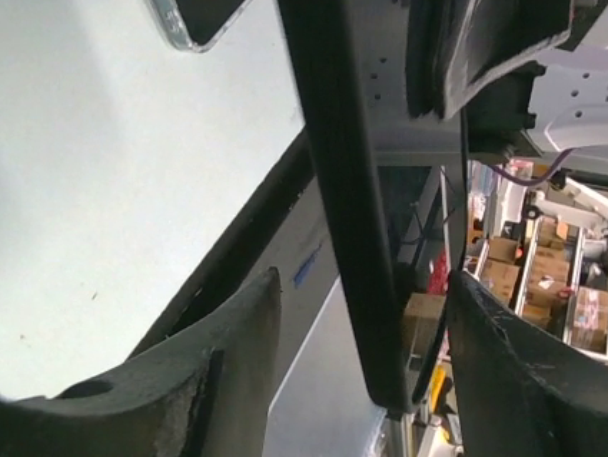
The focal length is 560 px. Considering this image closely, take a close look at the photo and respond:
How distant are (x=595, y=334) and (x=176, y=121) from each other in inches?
176.13

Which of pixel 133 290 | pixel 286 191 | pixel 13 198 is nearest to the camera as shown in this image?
pixel 13 198

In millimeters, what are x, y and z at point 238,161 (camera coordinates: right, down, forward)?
(-37, -39, 330)

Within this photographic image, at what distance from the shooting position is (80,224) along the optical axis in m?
0.236

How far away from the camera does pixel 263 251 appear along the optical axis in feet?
1.245

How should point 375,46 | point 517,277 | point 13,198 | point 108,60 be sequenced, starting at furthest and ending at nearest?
point 517,277 > point 108,60 > point 13,198 > point 375,46

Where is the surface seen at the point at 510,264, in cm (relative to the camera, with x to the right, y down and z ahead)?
(158.7, 27.7, 416.1)

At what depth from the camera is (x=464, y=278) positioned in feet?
0.420

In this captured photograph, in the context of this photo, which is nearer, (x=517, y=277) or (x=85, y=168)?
(x=85, y=168)

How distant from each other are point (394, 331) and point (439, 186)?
49 millimetres

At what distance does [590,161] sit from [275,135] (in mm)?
533

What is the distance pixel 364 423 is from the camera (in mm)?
718

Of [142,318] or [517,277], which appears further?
[517,277]

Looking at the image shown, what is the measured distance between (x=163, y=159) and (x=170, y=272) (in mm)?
61

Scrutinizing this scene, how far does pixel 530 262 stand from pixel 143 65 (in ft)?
14.097

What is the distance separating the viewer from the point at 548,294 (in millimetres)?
4159

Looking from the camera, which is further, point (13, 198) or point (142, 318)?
point (142, 318)

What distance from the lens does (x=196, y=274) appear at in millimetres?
320

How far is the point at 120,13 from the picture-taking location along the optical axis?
230 mm

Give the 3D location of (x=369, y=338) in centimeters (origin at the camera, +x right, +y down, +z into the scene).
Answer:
(1.5, 2.5, 12.9)

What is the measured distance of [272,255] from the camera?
39.1cm

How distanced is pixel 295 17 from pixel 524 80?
42.7 centimetres

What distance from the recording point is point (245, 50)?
1.024 ft
